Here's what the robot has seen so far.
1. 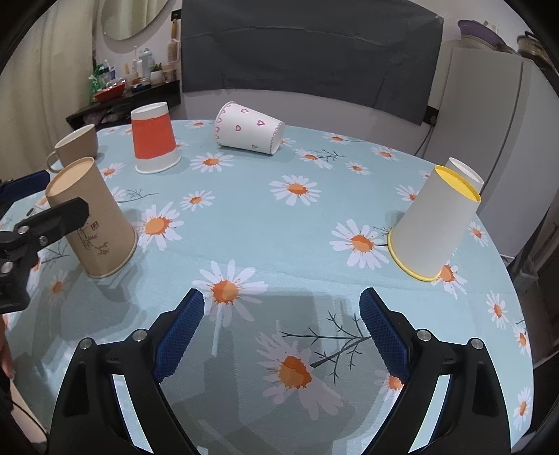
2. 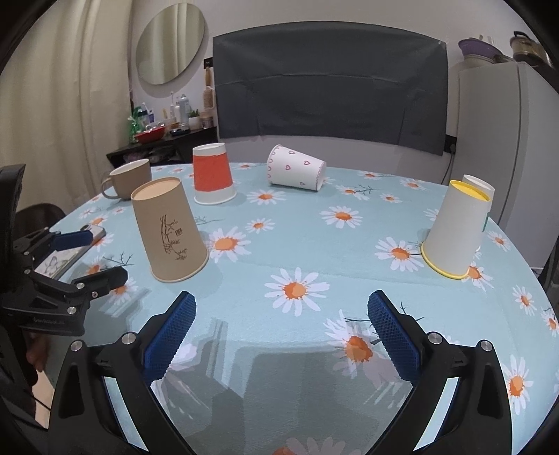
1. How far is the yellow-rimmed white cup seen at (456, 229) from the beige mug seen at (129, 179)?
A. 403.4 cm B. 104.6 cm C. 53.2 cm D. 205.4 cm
C
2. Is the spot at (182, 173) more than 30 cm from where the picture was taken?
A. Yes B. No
A
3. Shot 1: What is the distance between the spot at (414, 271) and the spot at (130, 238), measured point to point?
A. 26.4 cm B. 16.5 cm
A
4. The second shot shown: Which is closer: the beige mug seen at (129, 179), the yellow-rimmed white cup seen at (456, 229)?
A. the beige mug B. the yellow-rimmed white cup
B
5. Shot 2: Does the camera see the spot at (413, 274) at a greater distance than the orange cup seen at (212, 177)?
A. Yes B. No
B
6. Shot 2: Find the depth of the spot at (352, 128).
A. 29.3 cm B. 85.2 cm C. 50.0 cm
B
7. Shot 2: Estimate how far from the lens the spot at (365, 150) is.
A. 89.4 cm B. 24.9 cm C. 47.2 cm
A
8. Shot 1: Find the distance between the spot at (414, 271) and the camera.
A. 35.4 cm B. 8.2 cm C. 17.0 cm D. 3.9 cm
C
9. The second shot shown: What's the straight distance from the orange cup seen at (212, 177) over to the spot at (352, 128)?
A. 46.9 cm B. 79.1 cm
B
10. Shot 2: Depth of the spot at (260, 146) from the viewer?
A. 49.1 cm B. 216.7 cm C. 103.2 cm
C
